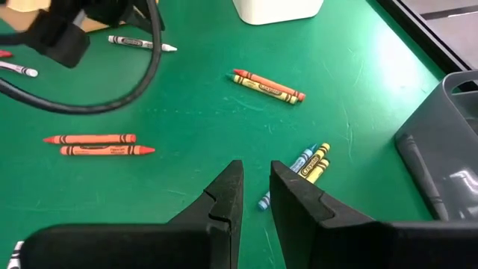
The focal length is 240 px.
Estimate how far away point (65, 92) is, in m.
0.28
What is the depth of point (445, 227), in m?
0.04
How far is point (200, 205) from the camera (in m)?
0.07
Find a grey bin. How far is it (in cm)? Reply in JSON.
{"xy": [435, 137], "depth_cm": 21.0}
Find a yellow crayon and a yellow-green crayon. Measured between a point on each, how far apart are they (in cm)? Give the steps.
Yellow crayon: pixel (317, 169), depth ≈ 23.7 cm
Yellow-green crayon: pixel (241, 81), depth ≈ 29.0 cm
Offset across the image ≈ 12.2 cm
Depth offset = 29.0 - 23.7 = 5.3 cm
Straight-line distance = sqrt(offset across the image^2 + depth offset^2) = sqrt(12.2^2 + 5.3^2) = 13.3 cm
